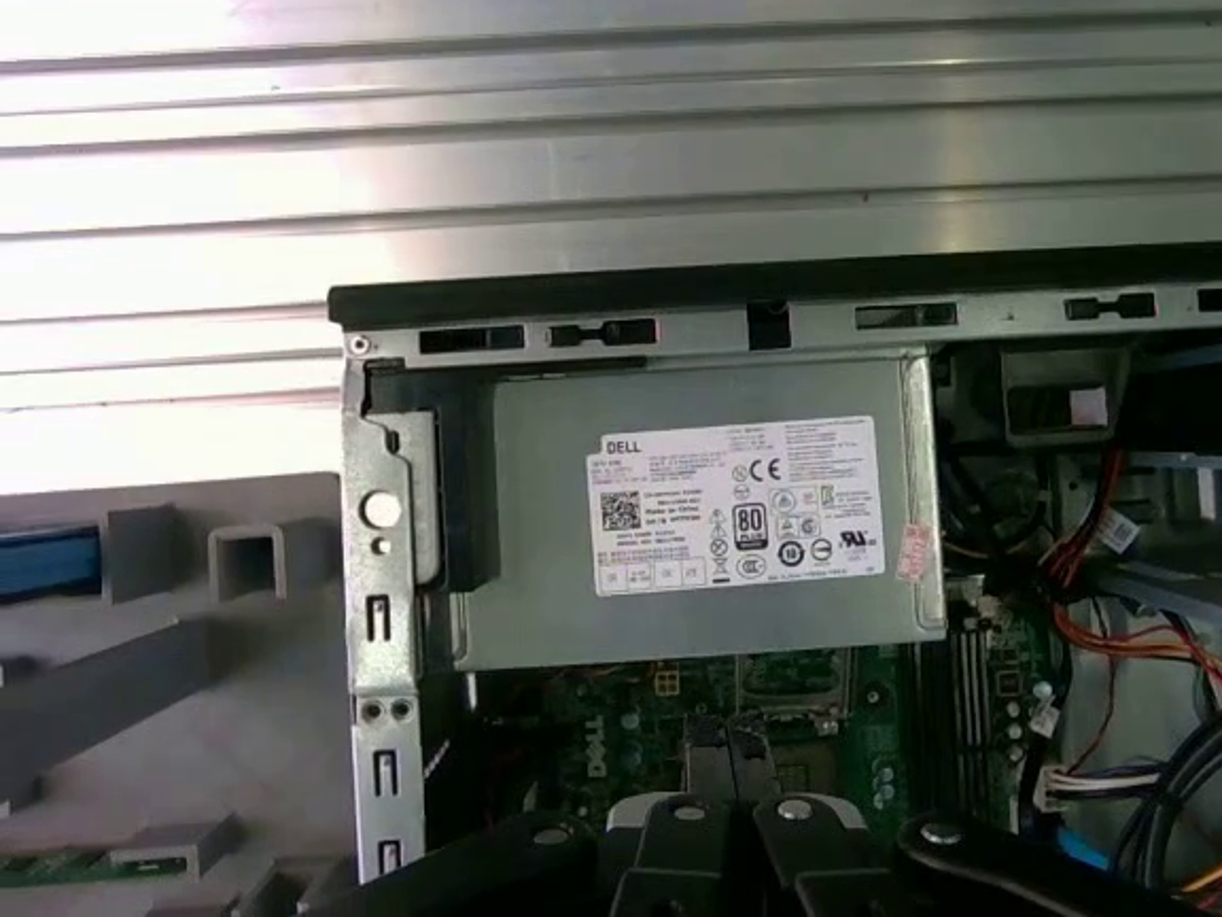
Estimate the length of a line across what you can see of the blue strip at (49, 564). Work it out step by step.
Actual size ≈ 2.5 cm
Edge pixels: (47, 530), (52, 596)
Size in pixels = √((52 − 47)² + (596 − 530)²) = 66 px
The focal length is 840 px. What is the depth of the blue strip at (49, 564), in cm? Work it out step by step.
Depth = focal length × actual size ÷ size in pixels = 840 × 2.5 ÷ 66 = 31.8 cm
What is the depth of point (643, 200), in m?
0.384
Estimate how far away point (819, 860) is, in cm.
9.3
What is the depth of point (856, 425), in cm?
22.4
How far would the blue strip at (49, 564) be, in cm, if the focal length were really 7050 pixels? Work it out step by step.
Depth = focal length × actual size ÷ size in pixels = 7050 × 2.5 ÷ 66 = 267.0 cm
